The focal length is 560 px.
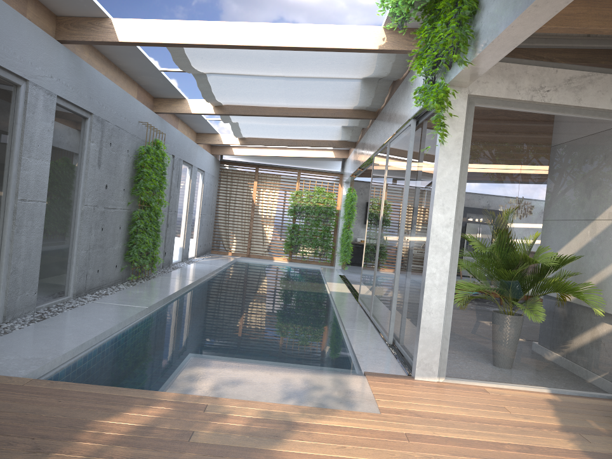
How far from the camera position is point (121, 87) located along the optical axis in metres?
8.75

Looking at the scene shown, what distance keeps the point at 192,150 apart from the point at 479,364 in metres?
10.3

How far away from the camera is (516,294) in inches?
205

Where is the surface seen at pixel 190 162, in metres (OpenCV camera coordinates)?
(-2.86, -1.65, 13.91)

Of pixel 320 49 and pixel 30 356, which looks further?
pixel 320 49

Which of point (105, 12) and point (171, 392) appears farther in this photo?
point (105, 12)

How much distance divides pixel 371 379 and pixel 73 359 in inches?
104

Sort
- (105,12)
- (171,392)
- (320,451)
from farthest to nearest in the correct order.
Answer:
(105,12) > (171,392) > (320,451)

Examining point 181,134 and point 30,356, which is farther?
point 181,134

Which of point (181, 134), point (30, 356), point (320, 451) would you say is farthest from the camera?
point (181, 134)

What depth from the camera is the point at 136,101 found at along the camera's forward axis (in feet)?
30.3

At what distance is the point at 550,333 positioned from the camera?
5227 millimetres

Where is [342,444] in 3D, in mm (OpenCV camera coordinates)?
(225, 1319, 3461)

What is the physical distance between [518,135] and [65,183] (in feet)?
17.3

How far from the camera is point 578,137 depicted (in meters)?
5.20

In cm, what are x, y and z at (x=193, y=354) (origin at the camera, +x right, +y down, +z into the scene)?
(-111, 124, 559)

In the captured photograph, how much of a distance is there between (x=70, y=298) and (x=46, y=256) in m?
0.97

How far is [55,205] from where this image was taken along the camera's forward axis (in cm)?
680

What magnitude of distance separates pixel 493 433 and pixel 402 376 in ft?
4.53

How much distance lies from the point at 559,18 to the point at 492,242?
6.50ft

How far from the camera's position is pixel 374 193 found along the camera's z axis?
9760 millimetres

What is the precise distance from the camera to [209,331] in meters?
6.73

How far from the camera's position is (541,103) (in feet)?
16.9
